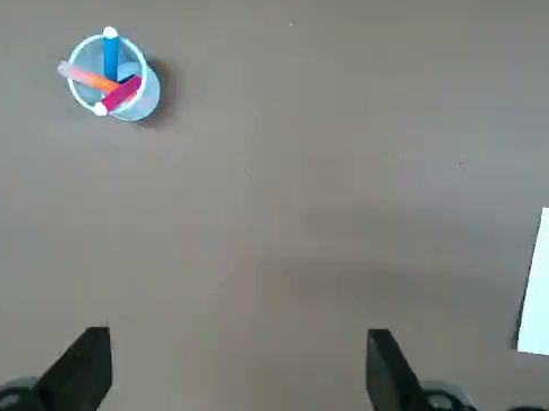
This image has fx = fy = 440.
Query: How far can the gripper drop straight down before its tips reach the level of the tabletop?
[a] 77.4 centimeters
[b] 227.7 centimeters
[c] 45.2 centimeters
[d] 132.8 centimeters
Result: [c]
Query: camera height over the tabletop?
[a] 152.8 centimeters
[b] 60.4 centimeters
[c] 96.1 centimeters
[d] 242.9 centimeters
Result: [b]
